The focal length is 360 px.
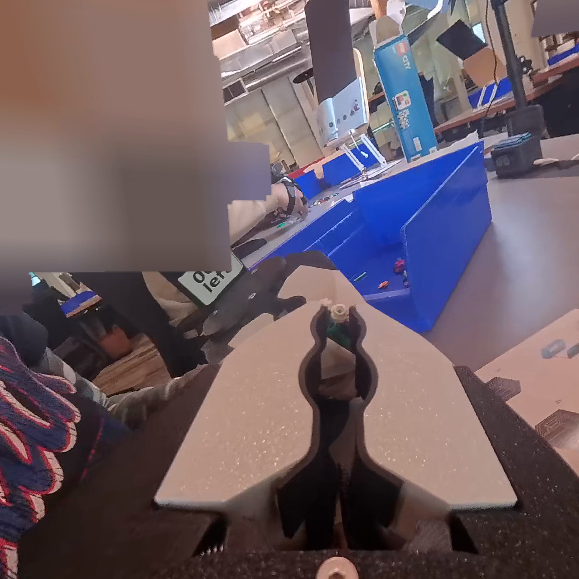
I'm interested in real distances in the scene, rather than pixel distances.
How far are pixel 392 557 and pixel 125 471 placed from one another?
0.051 m

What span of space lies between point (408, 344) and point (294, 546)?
14.4cm

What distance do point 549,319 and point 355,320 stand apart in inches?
8.79

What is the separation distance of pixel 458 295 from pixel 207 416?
1.092ft

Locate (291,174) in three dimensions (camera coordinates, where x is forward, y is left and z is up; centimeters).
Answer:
(199.4, -3.6, 58.1)

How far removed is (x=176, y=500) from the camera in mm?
64

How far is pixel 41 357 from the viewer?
12.27 inches

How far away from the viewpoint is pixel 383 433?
72mm

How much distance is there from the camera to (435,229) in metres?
0.325

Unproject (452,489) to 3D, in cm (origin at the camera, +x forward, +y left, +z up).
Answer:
(5.9, -3.0, -3.6)

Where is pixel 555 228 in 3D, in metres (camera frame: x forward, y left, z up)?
(0.371, -0.294, 0.066)

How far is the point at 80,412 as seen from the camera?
9.96 inches

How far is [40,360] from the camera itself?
12.16 inches

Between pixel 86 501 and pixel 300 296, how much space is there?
0.141 metres

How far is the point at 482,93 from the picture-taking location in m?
2.630

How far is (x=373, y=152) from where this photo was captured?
1314mm

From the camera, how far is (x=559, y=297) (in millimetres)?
266
